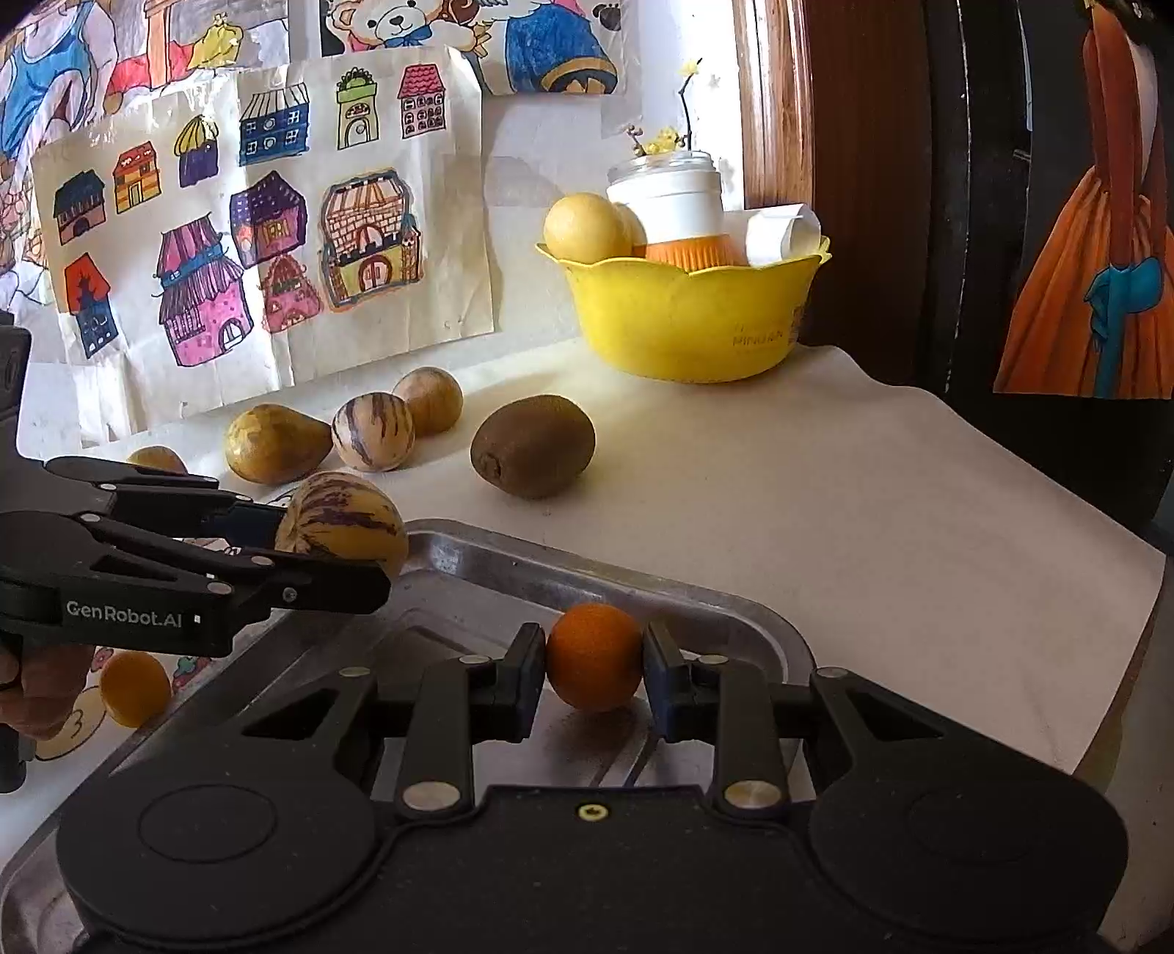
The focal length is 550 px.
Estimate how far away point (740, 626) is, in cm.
17.8
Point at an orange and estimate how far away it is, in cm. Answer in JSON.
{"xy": [593, 647], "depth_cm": 13.0}
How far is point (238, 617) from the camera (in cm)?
11.9
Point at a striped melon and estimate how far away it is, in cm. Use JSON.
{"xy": [340, 514], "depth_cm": 17.6}
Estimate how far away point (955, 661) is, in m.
0.171
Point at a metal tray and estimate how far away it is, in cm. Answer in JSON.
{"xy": [470, 584], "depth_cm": 22.9}
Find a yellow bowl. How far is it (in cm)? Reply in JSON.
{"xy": [654, 319], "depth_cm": 33.0}
